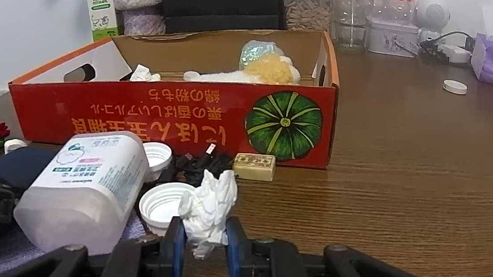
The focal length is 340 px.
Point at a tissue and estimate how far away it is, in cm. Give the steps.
Location: (205, 209)
Edge pixels: (179, 207), (227, 216)
Span in pixels = sqrt((227 - 179)**2 + (216 - 207)**2) = 49 px
Physical span ~ 1.9 cm
Depth = focal length * physical span / span in pixels = 340 * 1.9 / 49 = 13.2 cm
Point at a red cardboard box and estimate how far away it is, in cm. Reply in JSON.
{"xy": [287, 122], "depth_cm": 24.4}
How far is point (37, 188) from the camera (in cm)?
18.5
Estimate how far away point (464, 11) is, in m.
0.560
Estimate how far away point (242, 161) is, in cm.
25.6
